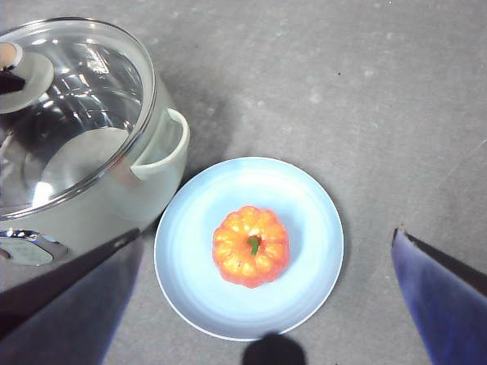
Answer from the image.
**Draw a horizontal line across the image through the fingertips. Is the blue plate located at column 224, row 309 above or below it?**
below

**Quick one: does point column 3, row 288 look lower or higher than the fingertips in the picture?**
lower

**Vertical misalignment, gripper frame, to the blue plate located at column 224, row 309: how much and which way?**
down by 20.0 cm

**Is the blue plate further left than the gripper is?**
yes

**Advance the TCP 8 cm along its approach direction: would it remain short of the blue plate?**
yes

